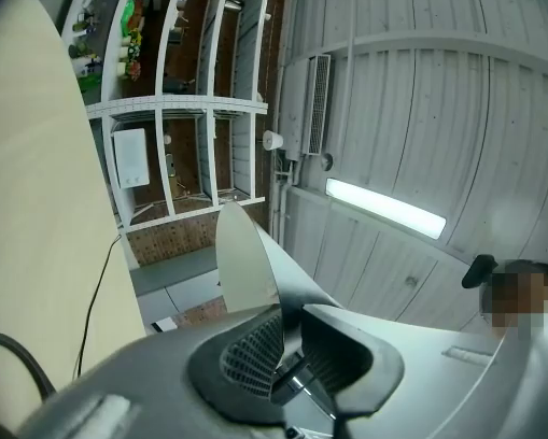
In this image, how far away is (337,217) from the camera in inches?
81.74

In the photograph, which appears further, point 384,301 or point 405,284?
point 384,301

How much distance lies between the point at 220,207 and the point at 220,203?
4.9 centimetres

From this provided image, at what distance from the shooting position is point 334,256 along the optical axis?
2255 mm

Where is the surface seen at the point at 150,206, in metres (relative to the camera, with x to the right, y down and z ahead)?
(-1.385, -0.160, 1.601)

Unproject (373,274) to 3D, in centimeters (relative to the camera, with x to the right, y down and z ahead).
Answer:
(124.2, 69.8, 175.9)

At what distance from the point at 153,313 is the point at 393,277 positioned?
288.6 cm

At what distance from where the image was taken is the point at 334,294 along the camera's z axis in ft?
7.796

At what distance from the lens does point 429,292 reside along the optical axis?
1182 millimetres

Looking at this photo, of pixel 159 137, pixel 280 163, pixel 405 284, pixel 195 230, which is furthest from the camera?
pixel 280 163

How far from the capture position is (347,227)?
1977 mm

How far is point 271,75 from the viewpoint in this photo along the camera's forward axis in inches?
74.40

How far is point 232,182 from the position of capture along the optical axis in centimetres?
216.8

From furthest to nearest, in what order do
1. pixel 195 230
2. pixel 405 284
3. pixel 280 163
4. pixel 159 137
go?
pixel 280 163
pixel 195 230
pixel 405 284
pixel 159 137

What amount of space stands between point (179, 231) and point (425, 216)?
2651mm

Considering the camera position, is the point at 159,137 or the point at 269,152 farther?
the point at 269,152

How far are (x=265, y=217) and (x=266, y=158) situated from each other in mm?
978

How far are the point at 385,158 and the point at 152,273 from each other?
2.980 m

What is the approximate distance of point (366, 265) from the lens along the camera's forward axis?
1.819 meters

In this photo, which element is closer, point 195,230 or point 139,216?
point 139,216

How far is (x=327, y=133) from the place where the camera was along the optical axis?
74.91 inches

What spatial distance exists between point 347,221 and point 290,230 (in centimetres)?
126.6

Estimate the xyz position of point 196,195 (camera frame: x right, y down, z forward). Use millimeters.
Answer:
(-952, -300, 1909)
